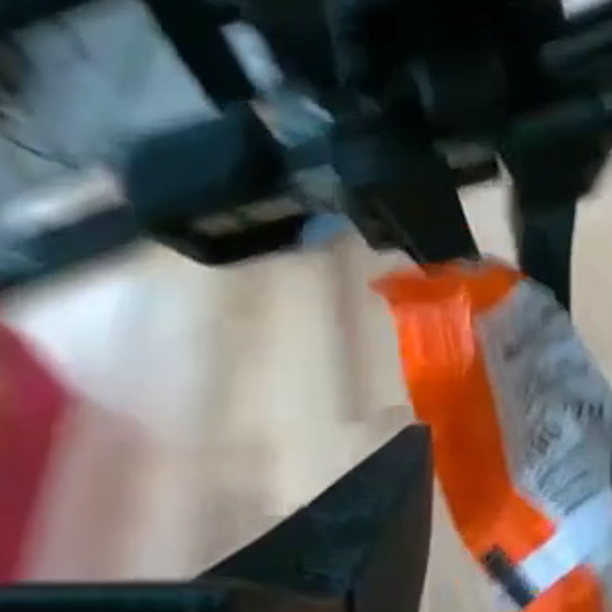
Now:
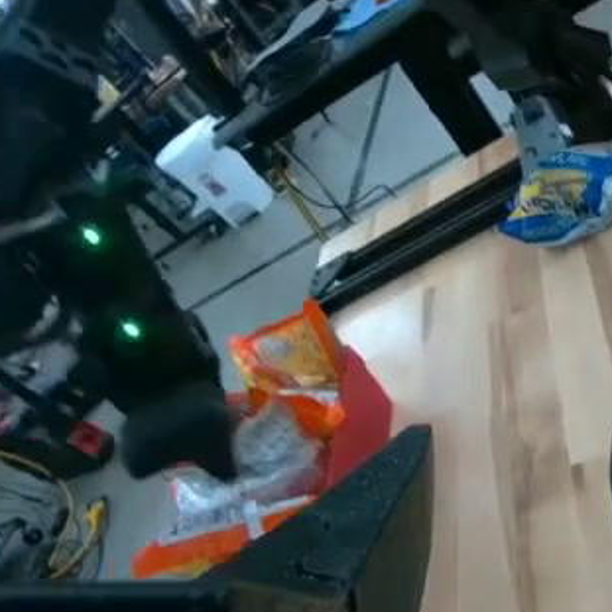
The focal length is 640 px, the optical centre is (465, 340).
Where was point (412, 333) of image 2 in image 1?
[109, 334]
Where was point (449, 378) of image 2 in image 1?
[147, 396]
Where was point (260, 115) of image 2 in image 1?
out of view
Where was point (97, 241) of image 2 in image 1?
out of view
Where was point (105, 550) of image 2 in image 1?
out of view
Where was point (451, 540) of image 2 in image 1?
hidden
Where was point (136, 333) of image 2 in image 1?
moved
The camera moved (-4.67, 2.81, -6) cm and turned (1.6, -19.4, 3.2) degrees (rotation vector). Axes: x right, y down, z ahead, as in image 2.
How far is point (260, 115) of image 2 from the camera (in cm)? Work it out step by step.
Same point in image 1: out of view, so can't triangulate
Depth ≈ 105.5 cm
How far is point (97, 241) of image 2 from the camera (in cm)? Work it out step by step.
Same point in image 1: out of view, so can't triangulate
Depth ≈ 35.8 cm
